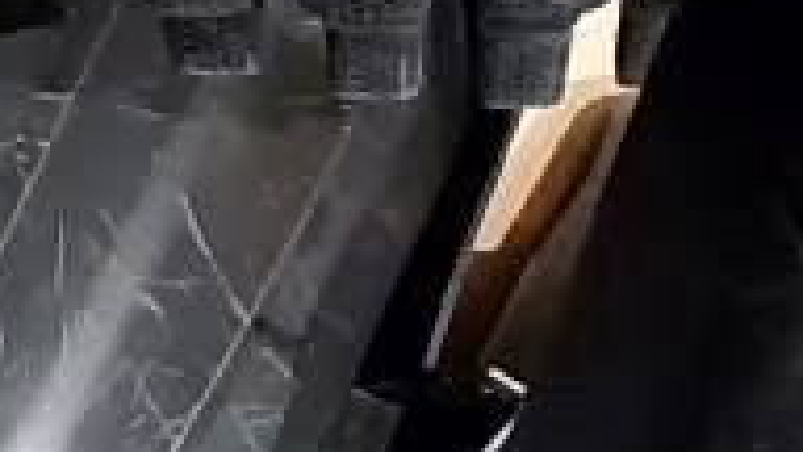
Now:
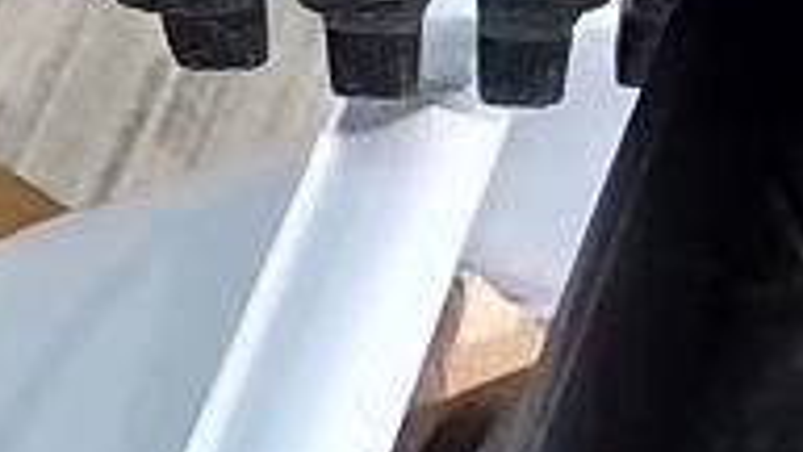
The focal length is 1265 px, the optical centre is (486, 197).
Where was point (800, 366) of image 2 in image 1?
on the gripper
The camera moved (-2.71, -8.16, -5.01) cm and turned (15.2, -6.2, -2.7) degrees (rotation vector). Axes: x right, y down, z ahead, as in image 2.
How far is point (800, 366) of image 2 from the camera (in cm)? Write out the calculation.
In image 1: it moves with the camera, so can't triangulate
Depth by eye ≈ 6.5 cm
